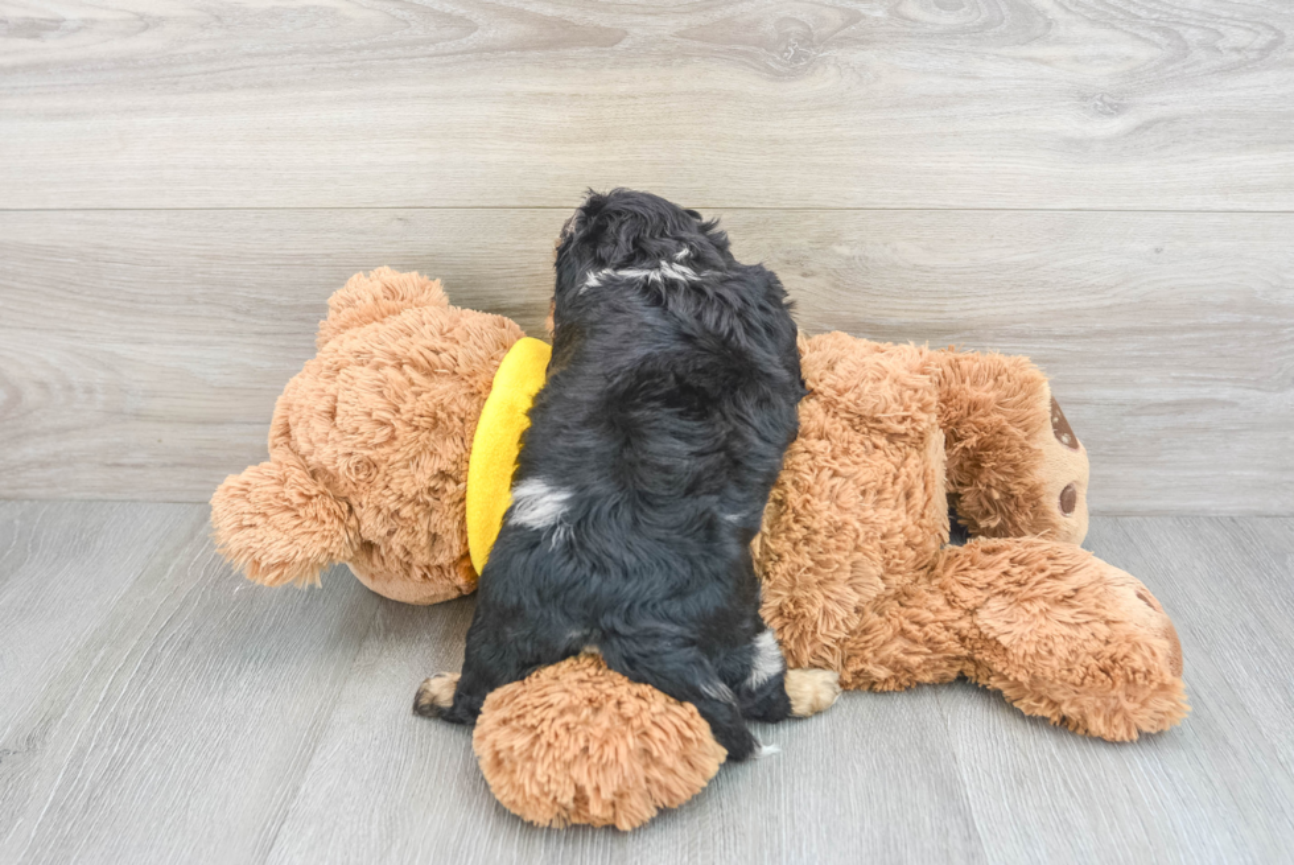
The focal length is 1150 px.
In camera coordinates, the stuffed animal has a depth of 24.2 in.
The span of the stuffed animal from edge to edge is 10.3 in.
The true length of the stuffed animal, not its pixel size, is 20.5 in.
